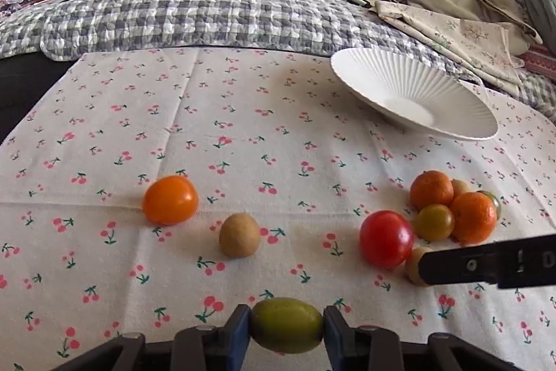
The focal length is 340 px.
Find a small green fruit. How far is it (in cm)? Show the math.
Location: (288, 324)
Endpoints: (286, 297), (286, 354)
Apparent size = 354 − 297 = 57 px
Actual size ≈ 2.4 cm
Depth = focal length × actual size ÷ apparent size = 340 × 2.4 ÷ 57 = 14.3 cm
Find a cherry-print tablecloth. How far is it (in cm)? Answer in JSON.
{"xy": [247, 128], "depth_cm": 30.2}
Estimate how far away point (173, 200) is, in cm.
20.6
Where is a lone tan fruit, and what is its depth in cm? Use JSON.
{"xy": [239, 234], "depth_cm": 19.9}
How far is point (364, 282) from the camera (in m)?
0.211
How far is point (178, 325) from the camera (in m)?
0.175
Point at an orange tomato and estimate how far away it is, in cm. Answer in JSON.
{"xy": [170, 200], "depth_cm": 20.5}
